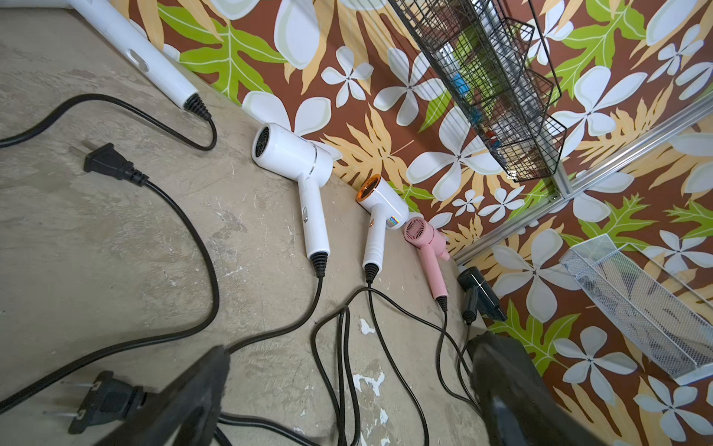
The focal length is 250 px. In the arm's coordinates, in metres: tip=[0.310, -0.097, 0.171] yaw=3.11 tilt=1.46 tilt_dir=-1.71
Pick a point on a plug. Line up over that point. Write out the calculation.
Plug: at (105, 161)
Spot straight below the gripper: below the image
Gap right in the image ≈ -0.163 m
Gap up in the image ≈ 0.154 m
Image right, in the arm's axes = (cos(yaw), sin(yaw)) = (cos(3.11), sin(3.11)) = (-1.000, 0.032)
Image up, in the arm's axes = (-sin(yaw), cos(yaw)) = (-0.032, -1.000)
Move = gap right × image right + gap up × image up = -0.163 × (-1.000, 0.032) + 0.154 × (-0.032, -1.000) = (0.158, -0.159) m
Goal = tip + move = (0.310, -0.097) + (0.158, -0.159) = (0.468, -0.256) m
Length of the move = √(0.158² + (-0.159)²) = 0.224 m
Already lined up (within 0.02 m)? 0.224 ≥ 0.02, so no
